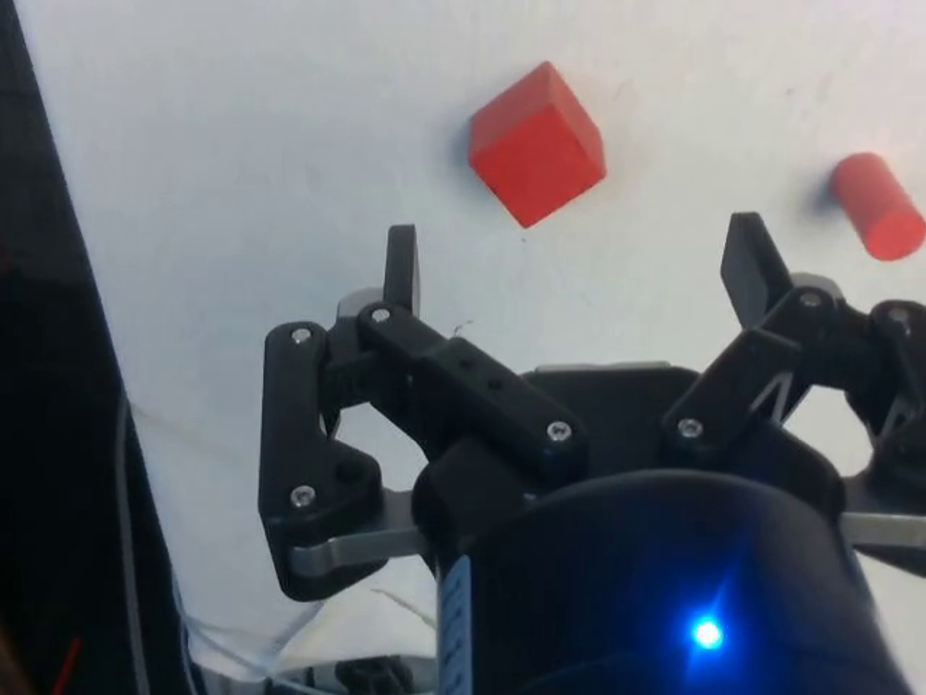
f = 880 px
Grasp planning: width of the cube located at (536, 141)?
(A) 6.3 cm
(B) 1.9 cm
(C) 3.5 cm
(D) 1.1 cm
(A) 6.3 cm
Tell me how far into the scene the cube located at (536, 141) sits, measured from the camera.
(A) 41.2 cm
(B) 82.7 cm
(A) 41.2 cm
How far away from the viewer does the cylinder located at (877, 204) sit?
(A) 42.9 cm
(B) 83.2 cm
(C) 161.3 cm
(A) 42.9 cm
